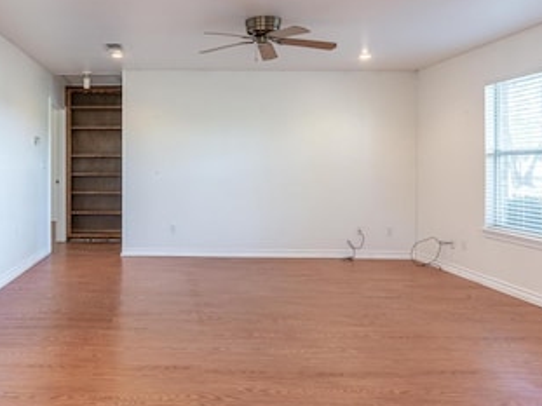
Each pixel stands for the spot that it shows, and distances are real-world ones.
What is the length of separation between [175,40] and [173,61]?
1.01 m

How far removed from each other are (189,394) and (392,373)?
1295mm

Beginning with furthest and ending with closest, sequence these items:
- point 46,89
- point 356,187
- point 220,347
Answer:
point 356,187, point 46,89, point 220,347

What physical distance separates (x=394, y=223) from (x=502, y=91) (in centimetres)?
220

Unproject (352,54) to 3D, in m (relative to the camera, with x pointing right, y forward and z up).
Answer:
(0.89, 5.54, 1.76)

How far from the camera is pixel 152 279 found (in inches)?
194

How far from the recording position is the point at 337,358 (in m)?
3.29

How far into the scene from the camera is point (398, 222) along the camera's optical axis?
22.5 ft

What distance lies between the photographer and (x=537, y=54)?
4.78 m

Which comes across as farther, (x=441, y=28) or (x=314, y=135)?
(x=314, y=135)

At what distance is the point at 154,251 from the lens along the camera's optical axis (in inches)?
242

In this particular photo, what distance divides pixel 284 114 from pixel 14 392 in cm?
491

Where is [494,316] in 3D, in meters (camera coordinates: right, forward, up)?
(1.78, 4.50, -0.92)

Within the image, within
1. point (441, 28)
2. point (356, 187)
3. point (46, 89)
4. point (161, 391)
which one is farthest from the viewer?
point (356, 187)

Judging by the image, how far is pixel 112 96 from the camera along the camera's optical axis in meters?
7.16

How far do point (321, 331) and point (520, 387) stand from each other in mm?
1210

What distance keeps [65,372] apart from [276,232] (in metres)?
4.13

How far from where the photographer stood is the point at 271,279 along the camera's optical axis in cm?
531

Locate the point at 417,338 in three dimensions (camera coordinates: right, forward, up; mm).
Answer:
(994, 3776, -973)

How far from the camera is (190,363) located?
296 cm

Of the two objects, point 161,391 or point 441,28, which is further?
point 441,28

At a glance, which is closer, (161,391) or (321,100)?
(161,391)

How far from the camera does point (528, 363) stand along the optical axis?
3503 millimetres
